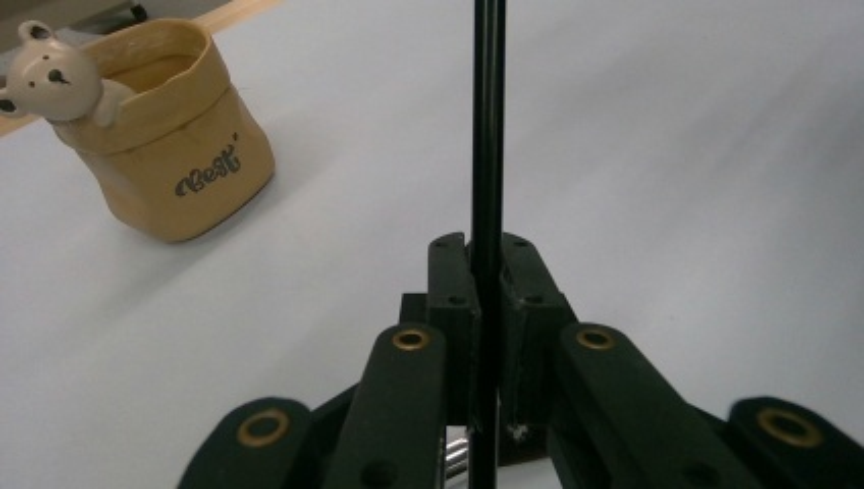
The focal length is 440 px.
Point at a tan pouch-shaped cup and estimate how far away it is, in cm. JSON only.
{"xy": [178, 161], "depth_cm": 19.6}
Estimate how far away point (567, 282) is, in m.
0.192
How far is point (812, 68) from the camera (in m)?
0.256
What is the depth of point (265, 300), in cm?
20.3
